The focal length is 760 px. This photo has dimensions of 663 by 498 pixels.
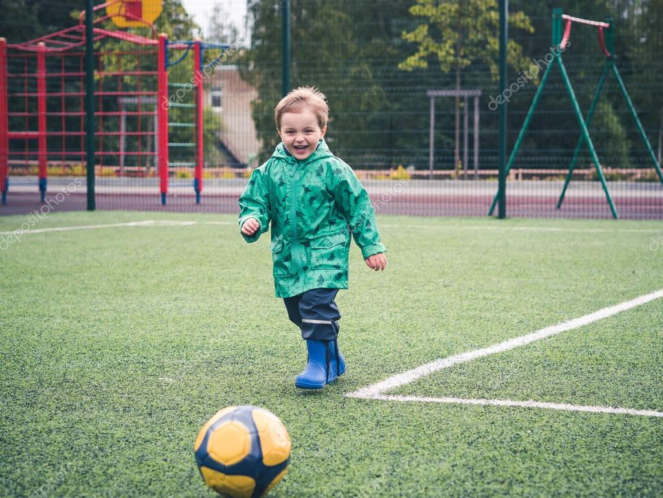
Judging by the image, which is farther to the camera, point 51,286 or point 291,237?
point 51,286

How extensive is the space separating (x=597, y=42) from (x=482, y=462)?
1976cm

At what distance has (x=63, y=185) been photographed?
2262 centimetres

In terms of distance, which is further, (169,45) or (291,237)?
(169,45)

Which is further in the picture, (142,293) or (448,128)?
(448,128)

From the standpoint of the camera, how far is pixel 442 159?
16.3m

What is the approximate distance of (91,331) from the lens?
4207 mm

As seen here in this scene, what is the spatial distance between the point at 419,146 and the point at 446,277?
14.9 m

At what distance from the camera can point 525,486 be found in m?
2.20

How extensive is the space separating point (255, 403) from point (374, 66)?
55.9 feet

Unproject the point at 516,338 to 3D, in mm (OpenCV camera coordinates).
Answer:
(995, 479, 4078)

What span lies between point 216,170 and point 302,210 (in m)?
14.2

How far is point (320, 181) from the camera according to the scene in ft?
10.9

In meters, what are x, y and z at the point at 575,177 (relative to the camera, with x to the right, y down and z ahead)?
(6.27, -1.84, 19.44)

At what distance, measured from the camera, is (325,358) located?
3.23 m

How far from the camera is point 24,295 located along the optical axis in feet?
17.1

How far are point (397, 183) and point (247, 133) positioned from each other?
171 inches

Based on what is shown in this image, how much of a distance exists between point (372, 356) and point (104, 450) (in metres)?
1.56

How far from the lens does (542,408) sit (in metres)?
2.91

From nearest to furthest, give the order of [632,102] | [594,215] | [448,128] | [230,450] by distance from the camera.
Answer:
1. [230,450]
2. [594,215]
3. [632,102]
4. [448,128]

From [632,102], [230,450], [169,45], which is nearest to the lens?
[230,450]

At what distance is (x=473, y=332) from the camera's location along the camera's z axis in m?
4.20

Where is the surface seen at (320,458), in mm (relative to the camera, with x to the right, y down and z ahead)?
(-34, 664, 2402)
